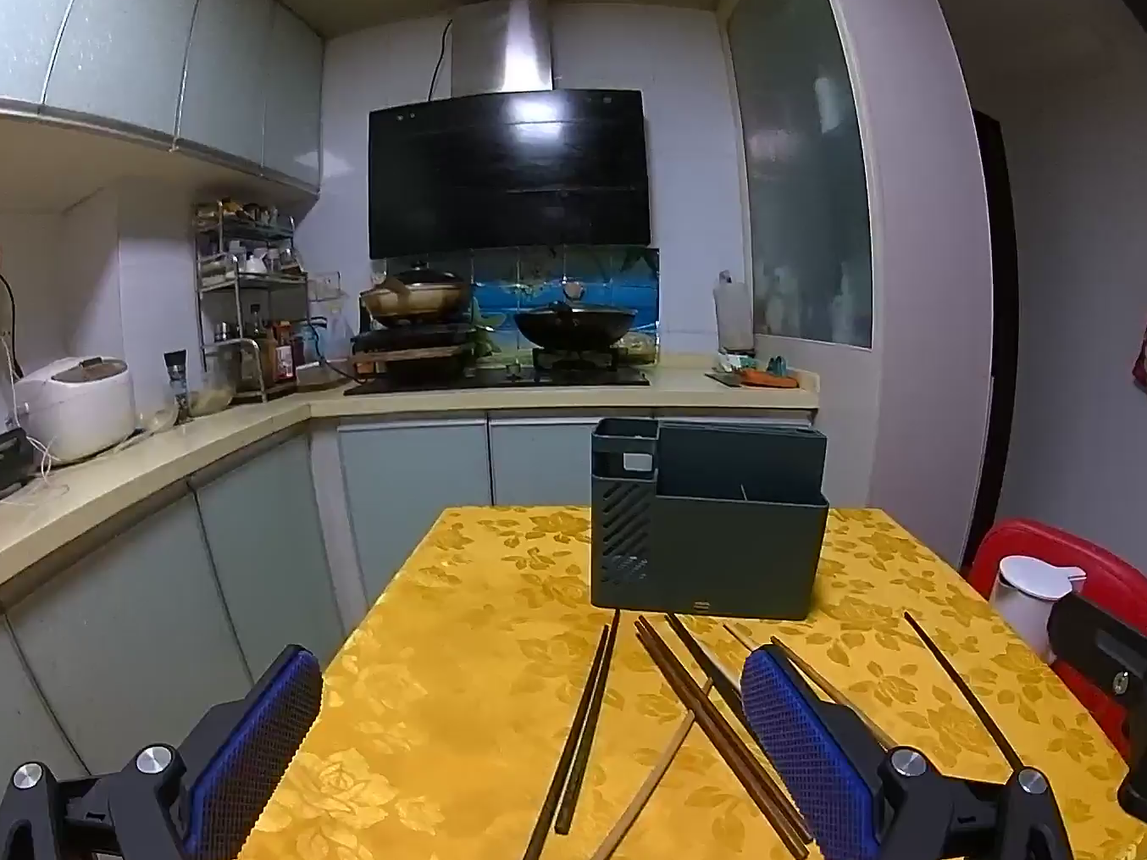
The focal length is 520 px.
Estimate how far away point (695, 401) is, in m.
1.080
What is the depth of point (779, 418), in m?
1.078
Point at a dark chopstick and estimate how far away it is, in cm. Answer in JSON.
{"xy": [601, 673], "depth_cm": 38.7}
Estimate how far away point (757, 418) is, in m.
1.084
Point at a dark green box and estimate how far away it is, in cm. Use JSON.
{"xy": [705, 516], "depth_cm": 42.1}
